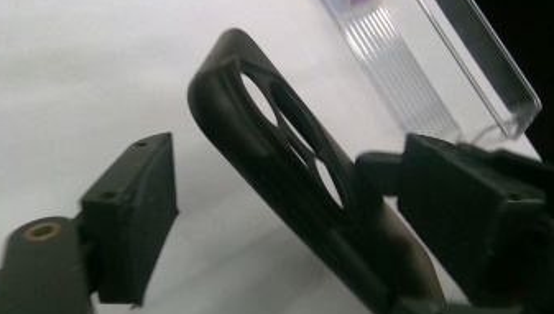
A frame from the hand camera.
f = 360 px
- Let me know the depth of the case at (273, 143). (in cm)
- Somewhere near 10 cm.
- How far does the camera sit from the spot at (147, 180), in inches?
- Depth: 3 in.
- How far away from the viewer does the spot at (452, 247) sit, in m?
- Somewhere near 0.09 m.
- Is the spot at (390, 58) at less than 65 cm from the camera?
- Yes
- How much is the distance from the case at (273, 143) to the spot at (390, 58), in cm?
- Approximately 30 cm.
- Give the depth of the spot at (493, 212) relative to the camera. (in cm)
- Depth: 7 cm.
